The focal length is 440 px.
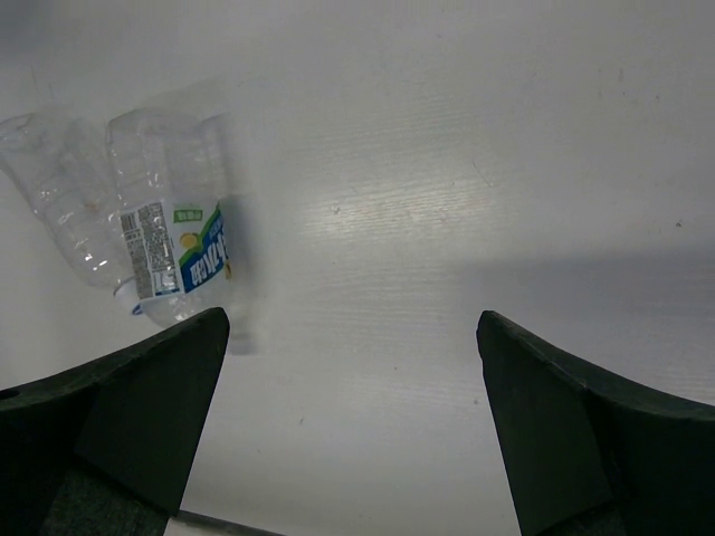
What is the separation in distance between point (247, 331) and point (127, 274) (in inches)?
4.90

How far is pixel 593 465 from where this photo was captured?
2.79 inches

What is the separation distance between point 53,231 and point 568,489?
430 mm

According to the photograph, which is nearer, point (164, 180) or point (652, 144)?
point (652, 144)

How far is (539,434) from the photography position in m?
0.094

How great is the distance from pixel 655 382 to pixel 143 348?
268 millimetres

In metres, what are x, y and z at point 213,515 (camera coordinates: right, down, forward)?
(-0.146, 0.239, 0.413)

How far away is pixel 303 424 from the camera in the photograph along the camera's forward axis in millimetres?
356

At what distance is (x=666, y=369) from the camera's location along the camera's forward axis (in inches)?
9.74

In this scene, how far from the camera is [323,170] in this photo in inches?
12.56

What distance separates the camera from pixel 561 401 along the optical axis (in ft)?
0.272

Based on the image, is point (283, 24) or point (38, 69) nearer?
point (283, 24)

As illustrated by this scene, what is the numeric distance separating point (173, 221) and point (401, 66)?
18.9 centimetres

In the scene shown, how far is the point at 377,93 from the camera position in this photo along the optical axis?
0.969ft

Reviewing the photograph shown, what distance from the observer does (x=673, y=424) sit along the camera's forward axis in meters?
0.052

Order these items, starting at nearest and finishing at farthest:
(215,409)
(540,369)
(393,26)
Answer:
1. (540,369)
2. (393,26)
3. (215,409)

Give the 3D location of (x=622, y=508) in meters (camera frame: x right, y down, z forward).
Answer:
(0.039, 0.037, 0.066)

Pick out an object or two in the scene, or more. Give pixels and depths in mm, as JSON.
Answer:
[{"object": "labelled bottle", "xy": [178, 240], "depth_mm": 308}]
